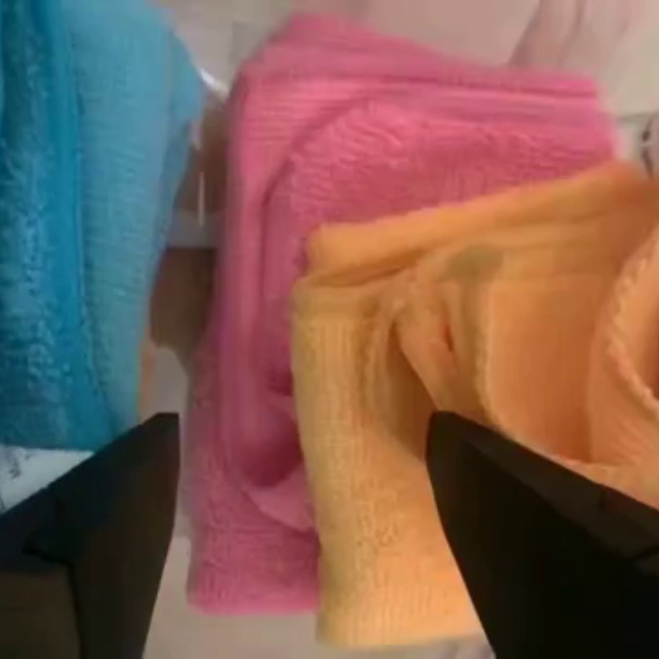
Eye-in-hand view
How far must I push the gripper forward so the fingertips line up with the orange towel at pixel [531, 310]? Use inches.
About 0.4 inches, forward only.
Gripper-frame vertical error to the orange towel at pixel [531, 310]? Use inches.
Shift 0.8 inches up.
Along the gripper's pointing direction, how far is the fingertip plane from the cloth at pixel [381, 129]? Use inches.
Still 1.4 inches.
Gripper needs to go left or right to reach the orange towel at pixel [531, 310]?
Easy: right.
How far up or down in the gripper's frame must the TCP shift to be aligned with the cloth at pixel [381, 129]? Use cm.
Shift 5.2 centimetres up.
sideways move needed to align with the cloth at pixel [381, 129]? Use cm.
Should be 1.5 centimetres right.
